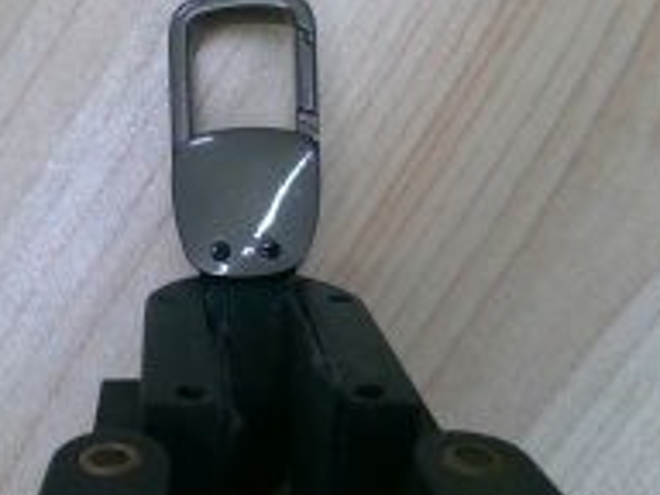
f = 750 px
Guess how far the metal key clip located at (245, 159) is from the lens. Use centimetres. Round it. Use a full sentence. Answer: Seen from the camera, the metal key clip located at (245, 159) lies at a depth of 9 centimetres.
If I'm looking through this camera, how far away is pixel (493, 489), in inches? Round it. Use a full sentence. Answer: The distance from the camera to pixel (493, 489) is 3 inches.
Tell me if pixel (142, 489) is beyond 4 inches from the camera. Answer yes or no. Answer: No
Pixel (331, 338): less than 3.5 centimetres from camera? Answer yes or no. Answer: No
